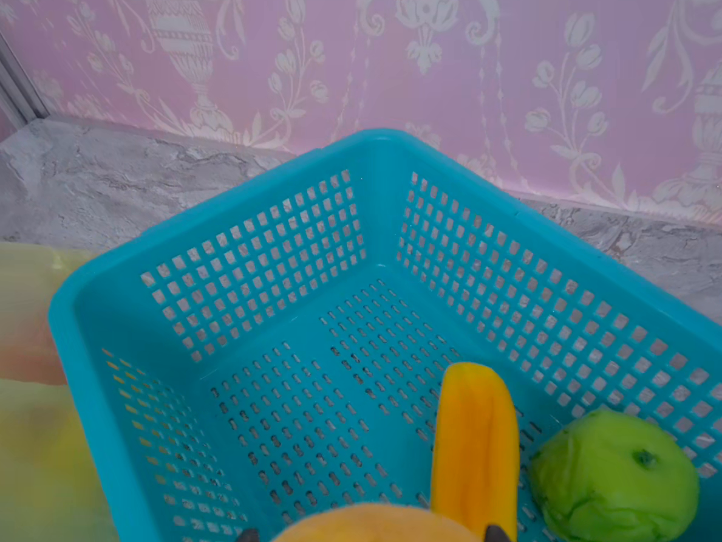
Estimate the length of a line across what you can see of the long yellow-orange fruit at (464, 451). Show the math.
Real size ≈ 4.6 cm
Opposite edges: (433, 451), (519, 453)
Size in the image = sqrt((519 - 433)^2 + (453 - 451)^2) = 86 px
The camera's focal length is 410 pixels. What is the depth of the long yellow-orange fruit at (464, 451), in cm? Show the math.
Distance from the camera = focal length * real size / size in the image = 410 * 4.6 / 86 = 21.9 cm
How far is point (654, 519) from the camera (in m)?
0.188
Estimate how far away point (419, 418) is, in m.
0.287
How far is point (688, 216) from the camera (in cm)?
41.6
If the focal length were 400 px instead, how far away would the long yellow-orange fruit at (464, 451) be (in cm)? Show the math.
Distance from the camera = focal length * real size / size in the image = 400 * 4.6 / 86 = 21.4 cm
